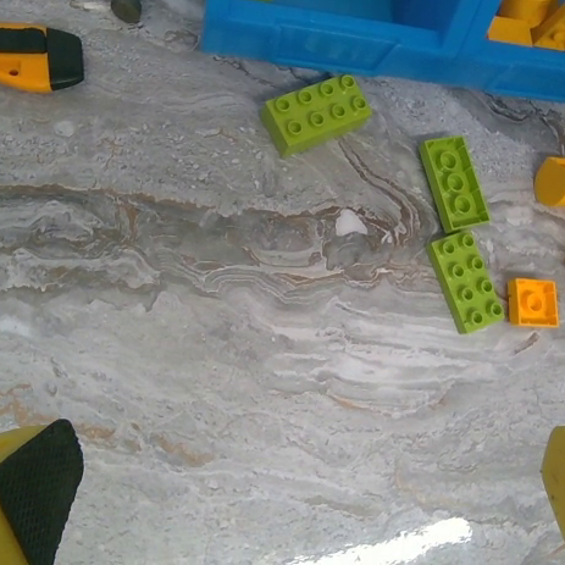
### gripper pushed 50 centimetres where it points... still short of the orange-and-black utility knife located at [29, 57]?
No.

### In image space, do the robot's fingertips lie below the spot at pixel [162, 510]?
No.

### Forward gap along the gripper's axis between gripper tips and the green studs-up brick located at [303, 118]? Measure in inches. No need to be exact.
9 inches.

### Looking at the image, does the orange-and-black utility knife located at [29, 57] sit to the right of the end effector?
No.

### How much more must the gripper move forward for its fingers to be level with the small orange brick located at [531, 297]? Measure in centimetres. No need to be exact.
22 centimetres.

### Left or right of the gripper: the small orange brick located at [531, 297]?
Right.

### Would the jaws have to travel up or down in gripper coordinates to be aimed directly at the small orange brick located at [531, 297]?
Down.

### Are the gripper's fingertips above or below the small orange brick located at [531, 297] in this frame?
Below.

